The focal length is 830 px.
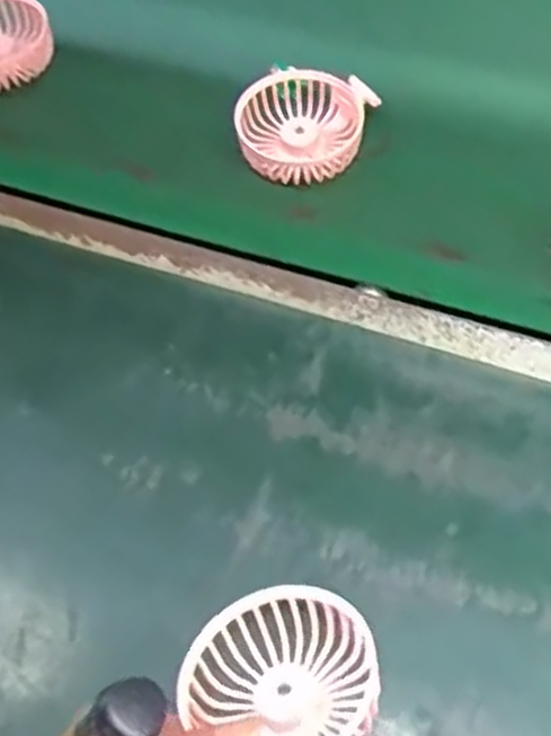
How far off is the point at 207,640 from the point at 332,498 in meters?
0.10

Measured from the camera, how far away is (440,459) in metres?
0.47

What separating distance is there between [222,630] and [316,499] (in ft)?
0.29

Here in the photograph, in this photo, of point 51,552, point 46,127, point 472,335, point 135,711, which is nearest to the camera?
point 135,711

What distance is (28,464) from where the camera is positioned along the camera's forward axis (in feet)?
1.59

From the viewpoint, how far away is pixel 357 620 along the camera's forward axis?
1.339 ft

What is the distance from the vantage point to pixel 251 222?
2.417ft

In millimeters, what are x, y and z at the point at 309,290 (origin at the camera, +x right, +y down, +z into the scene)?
(22, -50, 533)

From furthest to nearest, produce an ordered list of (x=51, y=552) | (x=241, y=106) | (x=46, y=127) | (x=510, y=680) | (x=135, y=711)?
(x=46, y=127) → (x=241, y=106) → (x=51, y=552) → (x=510, y=680) → (x=135, y=711)

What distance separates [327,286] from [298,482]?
0.13 m

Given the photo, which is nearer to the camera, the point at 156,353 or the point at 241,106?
the point at 156,353

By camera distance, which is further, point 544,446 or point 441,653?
point 544,446

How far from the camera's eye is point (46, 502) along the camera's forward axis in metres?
0.47

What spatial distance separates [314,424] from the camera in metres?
0.48

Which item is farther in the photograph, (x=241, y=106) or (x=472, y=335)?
(x=241, y=106)

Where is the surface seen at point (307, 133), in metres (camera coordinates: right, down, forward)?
(0.023, -0.168, 0.586)

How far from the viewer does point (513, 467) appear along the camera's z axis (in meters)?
0.46

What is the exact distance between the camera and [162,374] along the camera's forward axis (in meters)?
0.50

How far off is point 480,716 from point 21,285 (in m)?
0.36

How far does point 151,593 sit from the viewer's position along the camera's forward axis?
0.45 metres

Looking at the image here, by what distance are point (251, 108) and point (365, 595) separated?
346 millimetres

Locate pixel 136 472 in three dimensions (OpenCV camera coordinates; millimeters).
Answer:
(-77, 58, 476)

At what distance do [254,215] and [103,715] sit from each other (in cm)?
50.5
